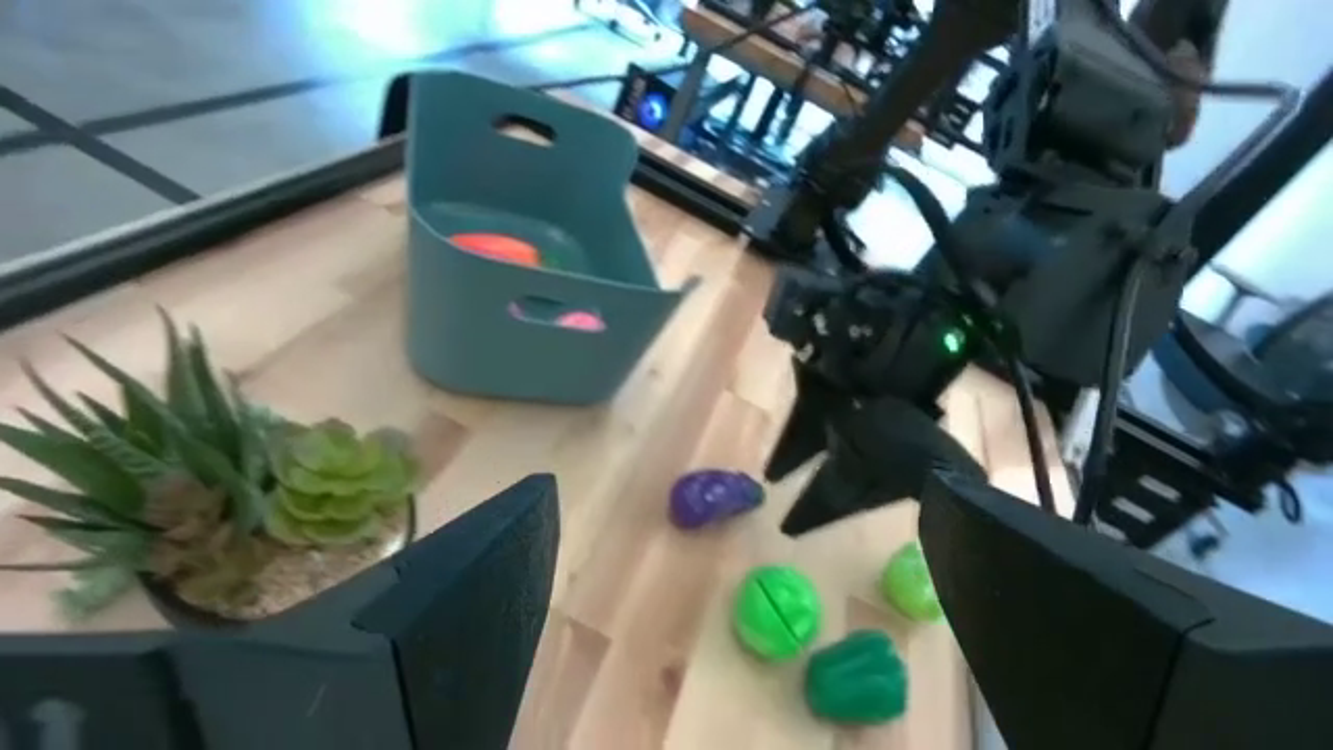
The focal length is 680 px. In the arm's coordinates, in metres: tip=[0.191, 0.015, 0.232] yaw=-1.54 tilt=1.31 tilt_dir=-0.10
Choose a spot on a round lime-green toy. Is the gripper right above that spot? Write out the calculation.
Round lime-green toy: at (780, 611)
Going straight down, the gripper lands: below the picture
Error right in the picture ≈ 0.142 m
Error up in the picture ≈ 0.144 m
Picture right, in the arm's axes = (cos(yaw), sin(yaw)) = (cos(-1.54), sin(-1.54)) = (0.031, -1.000)
Picture up, in the arm's axes = (-sin(yaw), cos(yaw)) = (1.000, 0.031)
Move = error right · picture right + error up · picture up = 0.142 · (0.031, -1.000) + 0.144 · (1.000, 0.031) = (0.148, -0.138) m
Target = tip + move = (0.191, 0.015) + (0.148, -0.138) = (0.339, -0.123) m
Length of the move = √(0.148² + (-0.138)²) = 0.202 m
Lined up (within 0.02 m)? 0.202 ≥ 0.02, so no
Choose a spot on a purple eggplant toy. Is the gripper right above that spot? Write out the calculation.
Purple eggplant toy: at (715, 492)
Going straight down, the gripper lands: below the picture
Error right in the picture ≈ 0.112 m
Error up in the picture ≈ 0.229 m
Picture right, in the arm's axes = (cos(yaw), sin(yaw)) = (cos(-1.54), sin(-1.54)) = (0.031, -1.000)
Picture up, in the arm's axes = (-sin(yaw), cos(yaw)) = (1.000, 0.031)
Move = error right · picture right + error up · picture up = 0.112 · (0.031, -1.000) + 0.229 · (1.000, 0.031) = (0.232, -0.105) m
Target = tip + move = (0.191, 0.015) + (0.232, -0.105) = (0.423, -0.090) m
Length of the move = √(0.232² + (-0.105)²) = 0.255 m
Lined up (within 0.02 m)? 0.255 ≥ 0.02, so no
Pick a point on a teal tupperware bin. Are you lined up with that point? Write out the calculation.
Teal tupperware bin: at (530, 334)
Going straight down, the gripper lands: below the picture
Error right in the picture ≈ -0.030 m
Error up in the picture ≈ 0.271 m
Picture right, in the arm's axes = (cos(yaw), sin(yaw)) = (cos(-1.54), sin(-1.54)) = (0.031, -1.000)
Picture up, in the arm's axes = (-sin(yaw), cos(yaw)) = (1.000, 0.031)
Move = error right · picture right + error up · picture up = -0.030 · (0.031, -1.000) + 0.271 · (1.000, 0.031) = (0.270, 0.038) m
Target = tip + move = (0.191, 0.015) + (0.270, 0.038) = (0.461, 0.053) m
Length of the move = √(0.270² + 0.038²) = 0.273 m
Lined up (within 0.02 m)? 0.273 ≥ 0.02, so no
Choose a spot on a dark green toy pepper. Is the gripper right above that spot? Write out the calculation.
Dark green toy pepper: at (854, 669)
Going straight down, the gripper lands: below the picture
Error right in the picture ≈ 0.189 m
Error up in the picture ≈ 0.122 m
Picture right, in the arm's axes = (cos(yaw), sin(yaw)) = (cos(-1.54), sin(-1.54)) = (0.031, -1.000)
Picture up, in the arm's axes = (-sin(yaw), cos(yaw)) = (1.000, 0.031)
Move = error right · picture right + error up · picture up = 0.189 · (0.031, -1.000) + 0.122 · (1.000, 0.031) = (0.128, -0.185) m
Target = tip + move = (0.191, 0.015) + (0.128, -0.185) = (0.319, -0.170) m
Length of the move = √(0.128² + (-0.185)²) = 0.225 m
Lined up (within 0.02 m)? 0.225 ≥ 0.02, so no
